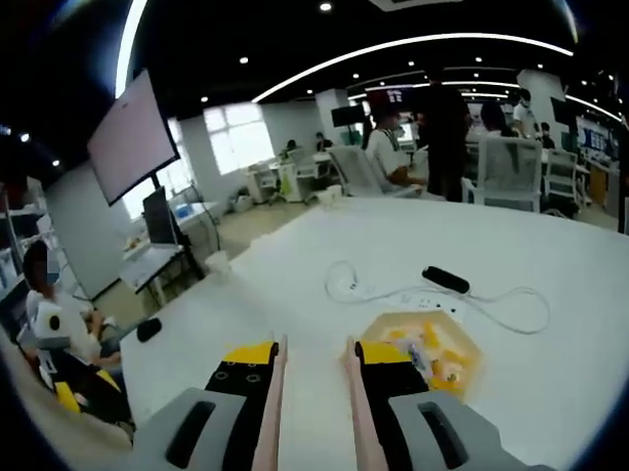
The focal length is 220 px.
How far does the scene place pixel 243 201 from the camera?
4.644 meters

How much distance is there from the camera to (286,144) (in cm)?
561.8

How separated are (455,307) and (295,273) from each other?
416mm

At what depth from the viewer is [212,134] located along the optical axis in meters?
4.282

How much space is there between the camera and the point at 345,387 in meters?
0.271

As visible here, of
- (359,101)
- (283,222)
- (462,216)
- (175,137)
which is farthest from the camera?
(359,101)

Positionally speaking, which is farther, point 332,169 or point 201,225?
point 332,169

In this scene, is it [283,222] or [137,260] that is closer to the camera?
[137,260]

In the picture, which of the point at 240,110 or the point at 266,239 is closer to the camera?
the point at 266,239

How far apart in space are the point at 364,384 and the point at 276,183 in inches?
181.10

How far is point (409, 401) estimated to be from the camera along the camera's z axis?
49mm

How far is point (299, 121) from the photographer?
5805 millimetres

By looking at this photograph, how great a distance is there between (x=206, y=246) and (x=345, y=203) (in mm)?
2034

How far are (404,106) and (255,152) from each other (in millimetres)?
3969

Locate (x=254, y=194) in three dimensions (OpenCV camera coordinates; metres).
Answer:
(-1.367, -0.952, 4.781)

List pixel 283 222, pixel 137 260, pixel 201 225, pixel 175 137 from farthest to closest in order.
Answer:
pixel 175 137, pixel 283 222, pixel 201 225, pixel 137 260

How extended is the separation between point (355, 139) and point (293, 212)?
5.720 feet

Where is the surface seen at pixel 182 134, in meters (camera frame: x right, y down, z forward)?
(-2.905, -2.248, 3.785)

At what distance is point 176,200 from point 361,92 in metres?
5.577

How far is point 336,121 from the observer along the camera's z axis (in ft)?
11.830

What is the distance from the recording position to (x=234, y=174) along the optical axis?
4822mm

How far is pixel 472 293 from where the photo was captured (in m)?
0.354

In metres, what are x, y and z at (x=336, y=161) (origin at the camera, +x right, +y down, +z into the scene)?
(0.157, -0.533, 1.492)
